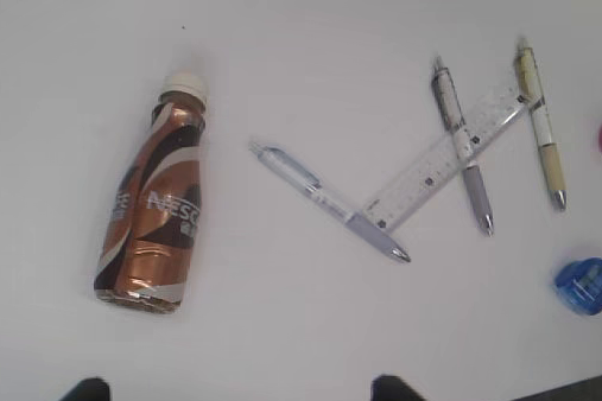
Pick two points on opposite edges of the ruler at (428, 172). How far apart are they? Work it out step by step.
Physical span ≈ 15.9 cm
Endpoints: (374, 222), (519, 90)
Span in pixels = √((519 − 374)² + (222 − 90)²) = 196 px
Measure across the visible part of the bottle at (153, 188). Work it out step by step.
Physical span ≈ 5.1 cm
Endpoints: (122, 181), (199, 199)
Span in pixels = √((199 − 122)² + (199 − 181)²) = 79 px
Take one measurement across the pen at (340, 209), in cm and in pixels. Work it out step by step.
Physical span ≈ 14.8 cm
Endpoints: (252, 141), (409, 262)
Span in pixels = √((409 − 252)² + (262 − 141)²) = 198 px
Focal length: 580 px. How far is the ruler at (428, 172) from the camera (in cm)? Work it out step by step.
Distance = focal length × physical span ÷ span in pixels = 580 × 15.9 ÷ 196 = 47.1 cm
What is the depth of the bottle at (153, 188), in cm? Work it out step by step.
Distance = focal length × physical span ÷ span in pixels = 580 × 5.1 ÷ 79 = 37.4 cm
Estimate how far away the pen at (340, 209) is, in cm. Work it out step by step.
Distance = focal length × physical span ÷ span in pixels = 580 × 14.8 ÷ 198 = 43.4 cm
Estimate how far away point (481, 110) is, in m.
0.462
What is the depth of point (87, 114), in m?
0.425
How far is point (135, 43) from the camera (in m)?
0.439
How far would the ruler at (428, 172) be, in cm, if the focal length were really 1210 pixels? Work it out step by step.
Distance = focal length × physical span ÷ span in pixels = 1210 × 15.9 ÷ 196 = 98.2 cm
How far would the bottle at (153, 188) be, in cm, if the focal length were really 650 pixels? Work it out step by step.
Distance = focal length × physical span ÷ span in pixels = 650 × 5.1 ÷ 79 = 42.0 cm
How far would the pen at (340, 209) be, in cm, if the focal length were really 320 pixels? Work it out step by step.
Distance = focal length × physical span ÷ span in pixels = 320 × 14.8 ÷ 198 = 23.9 cm
